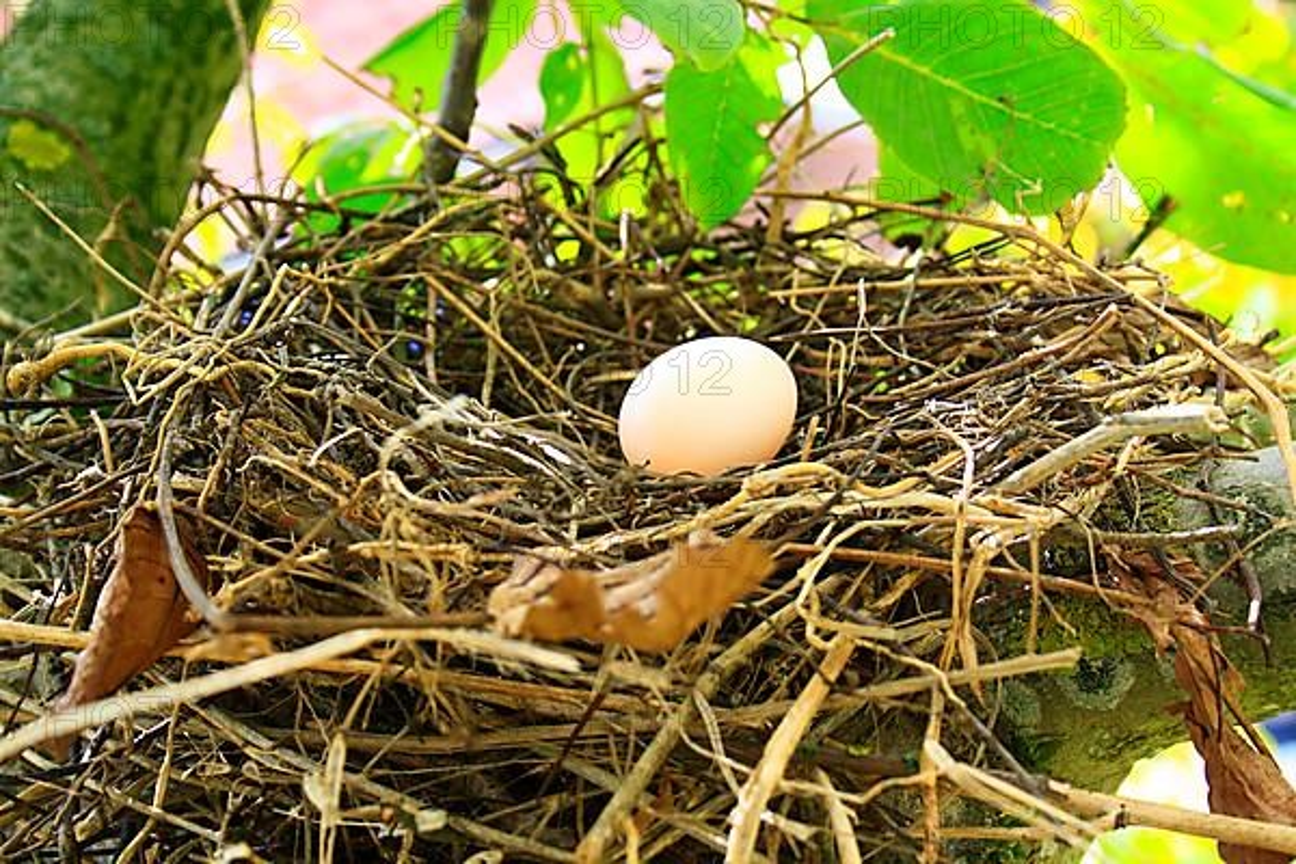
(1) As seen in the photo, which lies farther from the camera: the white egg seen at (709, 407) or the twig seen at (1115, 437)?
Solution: The white egg is farther.
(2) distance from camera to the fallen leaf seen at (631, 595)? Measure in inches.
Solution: That's 19.9 inches.
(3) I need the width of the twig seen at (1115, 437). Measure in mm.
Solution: Roughly 7 millimeters.
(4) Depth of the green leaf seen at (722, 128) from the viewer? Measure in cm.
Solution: About 79.7 centimeters.
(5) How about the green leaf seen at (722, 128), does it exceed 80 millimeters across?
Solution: nope
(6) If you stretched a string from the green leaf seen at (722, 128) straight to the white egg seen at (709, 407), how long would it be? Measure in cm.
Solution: roughly 14.3 centimeters
